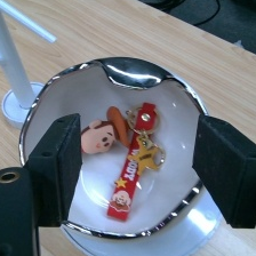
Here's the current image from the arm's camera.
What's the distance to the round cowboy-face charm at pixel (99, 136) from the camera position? 21.3 centimetres
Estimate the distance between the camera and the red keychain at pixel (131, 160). 22.2 centimetres
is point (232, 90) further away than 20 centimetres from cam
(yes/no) yes
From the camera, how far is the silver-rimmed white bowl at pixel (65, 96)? 19.5 centimetres
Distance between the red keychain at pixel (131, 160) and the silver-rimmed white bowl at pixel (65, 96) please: 8.0 centimetres
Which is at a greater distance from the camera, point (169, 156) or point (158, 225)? point (169, 156)
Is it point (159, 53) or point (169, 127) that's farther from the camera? point (159, 53)
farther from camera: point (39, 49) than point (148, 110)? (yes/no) yes
